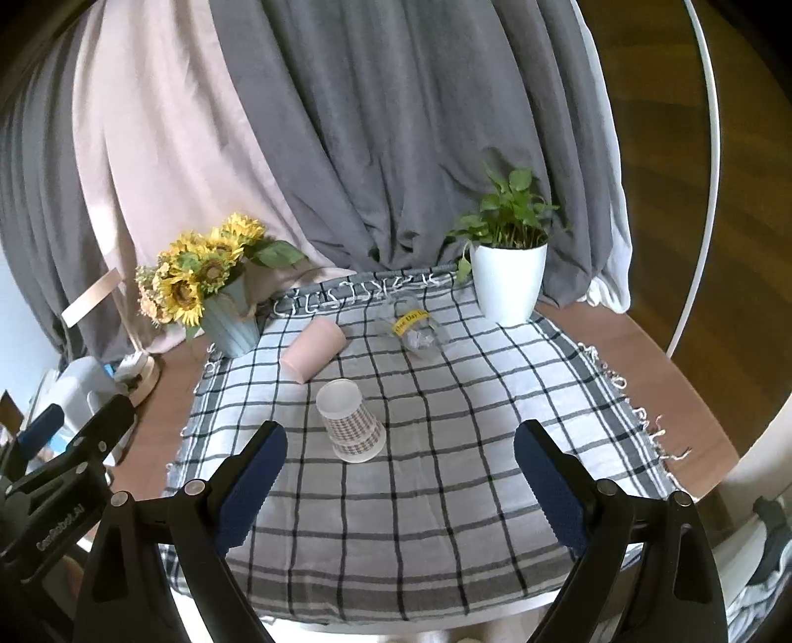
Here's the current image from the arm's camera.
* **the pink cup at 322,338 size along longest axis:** 0.119 m
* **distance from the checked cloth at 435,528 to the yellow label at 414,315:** 0.319 m
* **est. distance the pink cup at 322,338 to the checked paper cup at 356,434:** 0.212 m
